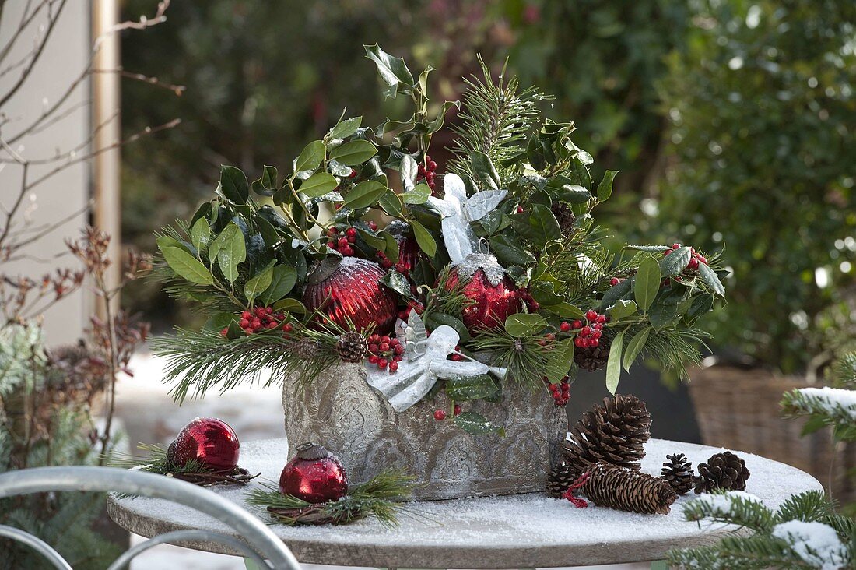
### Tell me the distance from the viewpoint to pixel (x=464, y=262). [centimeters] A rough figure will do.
149

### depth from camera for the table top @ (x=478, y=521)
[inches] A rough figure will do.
55

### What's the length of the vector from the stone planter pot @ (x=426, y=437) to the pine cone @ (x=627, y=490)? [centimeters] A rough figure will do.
21

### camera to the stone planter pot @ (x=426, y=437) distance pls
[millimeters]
1491

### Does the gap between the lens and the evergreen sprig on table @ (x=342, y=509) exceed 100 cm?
Yes.

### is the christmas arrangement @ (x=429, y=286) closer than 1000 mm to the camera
No.

